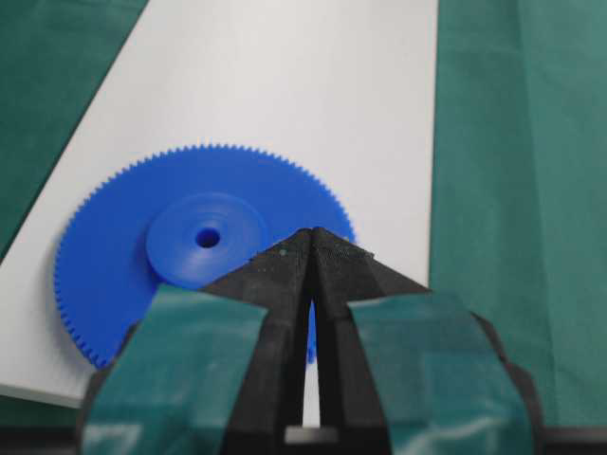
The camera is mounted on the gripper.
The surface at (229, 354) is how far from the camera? 7.6 centimeters
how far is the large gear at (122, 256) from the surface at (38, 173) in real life 13.0 centimeters
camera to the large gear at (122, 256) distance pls 30.0 centimeters
